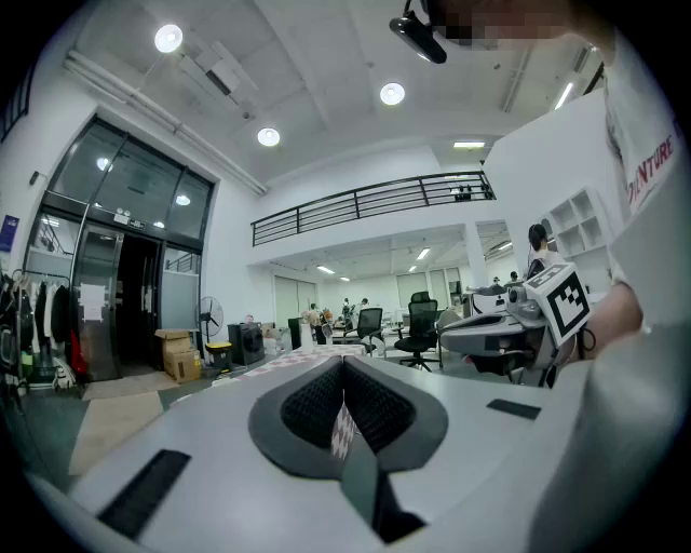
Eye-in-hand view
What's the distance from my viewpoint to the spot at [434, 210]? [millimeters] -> Around 2759 mm.
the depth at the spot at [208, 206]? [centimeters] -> Roughly 327.3 cm.
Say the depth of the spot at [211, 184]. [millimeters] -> Approximately 3294 mm.
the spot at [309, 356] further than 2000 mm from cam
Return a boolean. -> false
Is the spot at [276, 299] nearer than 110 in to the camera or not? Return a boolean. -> false
